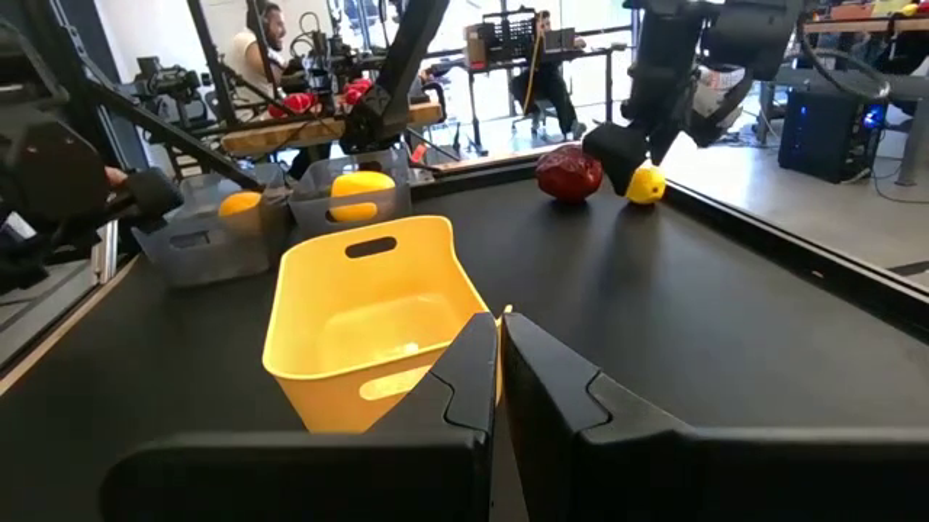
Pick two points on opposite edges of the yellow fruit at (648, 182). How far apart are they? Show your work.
True size ≈ 4.8 cm
Edge pixels: (641, 203), (654, 165)
Size in the image = √((654 − 641)² + (203 − 165)²) = 40 px
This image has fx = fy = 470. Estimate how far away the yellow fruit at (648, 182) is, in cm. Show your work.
Distance from the camera = focal length × true size / size in the image = 470 × 4.8 / 40 = 56.4 cm
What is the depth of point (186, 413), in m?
0.343
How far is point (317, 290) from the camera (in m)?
0.416
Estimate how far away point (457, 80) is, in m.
3.490
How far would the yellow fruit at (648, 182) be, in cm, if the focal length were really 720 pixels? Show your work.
Distance from the camera = focal length × true size / size in the image = 720 × 4.8 / 40 = 86.4 cm
